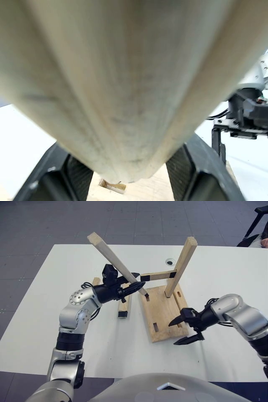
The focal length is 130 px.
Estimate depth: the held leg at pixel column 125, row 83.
Approx. 0.038 metres.
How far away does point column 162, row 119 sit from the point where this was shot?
Approx. 0.049 metres.
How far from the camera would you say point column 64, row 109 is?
Approx. 0.042 metres.
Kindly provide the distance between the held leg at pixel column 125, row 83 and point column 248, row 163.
Approx. 0.378 metres.
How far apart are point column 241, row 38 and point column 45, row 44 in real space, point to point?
Approx. 0.052 metres.
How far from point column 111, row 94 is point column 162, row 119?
Approx. 0.022 metres.
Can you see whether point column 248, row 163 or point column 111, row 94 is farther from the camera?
Point column 248, row 163.
